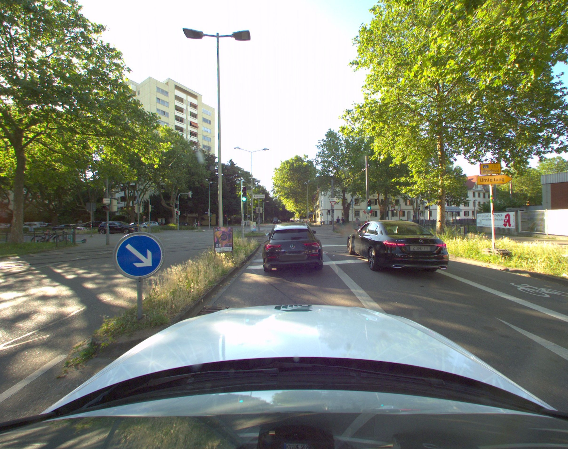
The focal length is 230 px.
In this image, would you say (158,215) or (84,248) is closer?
(84,248)

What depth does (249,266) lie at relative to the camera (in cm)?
776

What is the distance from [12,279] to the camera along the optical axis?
6.84 meters

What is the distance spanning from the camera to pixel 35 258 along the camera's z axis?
10.6m

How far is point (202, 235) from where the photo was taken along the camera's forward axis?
79.4ft

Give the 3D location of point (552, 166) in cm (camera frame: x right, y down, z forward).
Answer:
(8933, -1918, 7319)

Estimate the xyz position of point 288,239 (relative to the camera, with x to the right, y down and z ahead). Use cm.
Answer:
(13, 38, 619)

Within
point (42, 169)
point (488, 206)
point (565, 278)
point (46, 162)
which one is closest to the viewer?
point (565, 278)

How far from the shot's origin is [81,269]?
26.5 feet

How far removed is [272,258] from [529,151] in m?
18.7

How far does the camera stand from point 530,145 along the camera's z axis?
12079 mm

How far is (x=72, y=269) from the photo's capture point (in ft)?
27.0

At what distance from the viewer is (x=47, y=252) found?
42.7 ft

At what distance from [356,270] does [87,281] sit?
7388 mm

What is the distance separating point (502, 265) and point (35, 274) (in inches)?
575

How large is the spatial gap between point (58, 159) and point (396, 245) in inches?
840

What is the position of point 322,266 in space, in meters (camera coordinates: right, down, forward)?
(1.12, 1.19, 6.64)

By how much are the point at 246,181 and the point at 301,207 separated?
16867mm

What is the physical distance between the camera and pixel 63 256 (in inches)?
439

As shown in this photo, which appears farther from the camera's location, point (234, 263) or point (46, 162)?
point (46, 162)

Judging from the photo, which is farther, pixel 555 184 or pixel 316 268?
pixel 555 184

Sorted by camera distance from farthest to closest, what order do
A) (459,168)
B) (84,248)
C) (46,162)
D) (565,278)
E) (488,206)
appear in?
(459,168), (488,206), (46,162), (84,248), (565,278)

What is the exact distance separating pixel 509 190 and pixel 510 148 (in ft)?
209
